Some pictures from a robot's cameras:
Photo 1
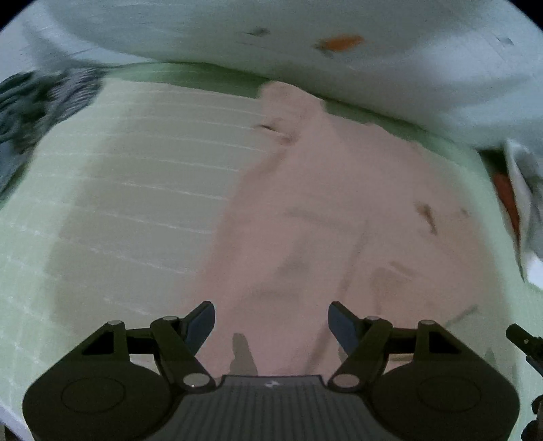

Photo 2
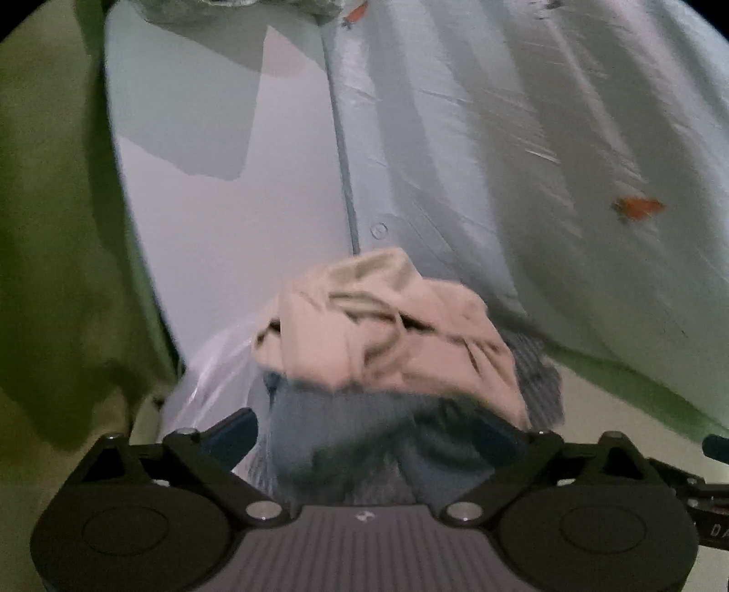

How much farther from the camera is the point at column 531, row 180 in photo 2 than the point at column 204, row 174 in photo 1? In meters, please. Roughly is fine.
0.07 m
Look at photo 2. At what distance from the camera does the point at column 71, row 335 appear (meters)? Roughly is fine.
0.28 m
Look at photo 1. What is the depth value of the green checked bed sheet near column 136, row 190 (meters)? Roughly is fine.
0.27 m
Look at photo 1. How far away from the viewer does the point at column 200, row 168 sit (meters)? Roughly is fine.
0.29 m
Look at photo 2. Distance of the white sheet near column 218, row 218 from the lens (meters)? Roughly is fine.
0.38 m
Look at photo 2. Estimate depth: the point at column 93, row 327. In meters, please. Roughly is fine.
0.30 m
